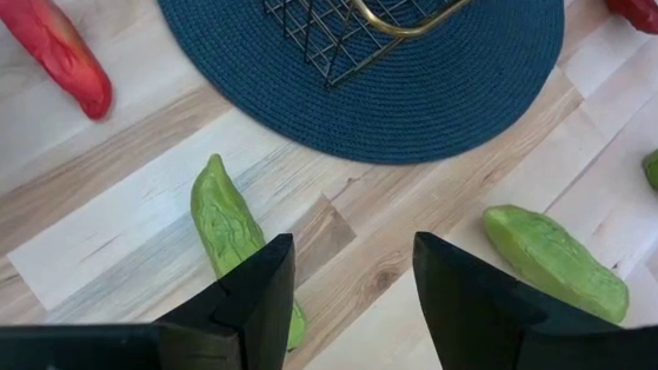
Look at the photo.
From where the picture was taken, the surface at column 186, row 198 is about 260 millimeters away.
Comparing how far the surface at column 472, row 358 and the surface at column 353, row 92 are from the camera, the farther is the surface at column 353, row 92.
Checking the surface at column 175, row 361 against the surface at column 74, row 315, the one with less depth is the surface at column 175, row 361.
